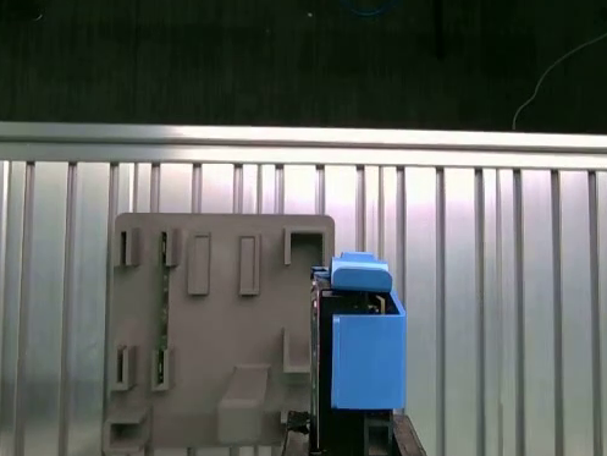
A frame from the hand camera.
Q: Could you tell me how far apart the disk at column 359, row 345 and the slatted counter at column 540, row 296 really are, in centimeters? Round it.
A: It comes to 42 centimetres.
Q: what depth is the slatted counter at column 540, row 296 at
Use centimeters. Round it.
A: I'd estimate 47 centimetres.
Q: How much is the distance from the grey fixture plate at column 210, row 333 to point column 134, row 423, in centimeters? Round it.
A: ~10 centimetres
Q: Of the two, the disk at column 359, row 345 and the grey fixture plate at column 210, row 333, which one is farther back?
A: The grey fixture plate.
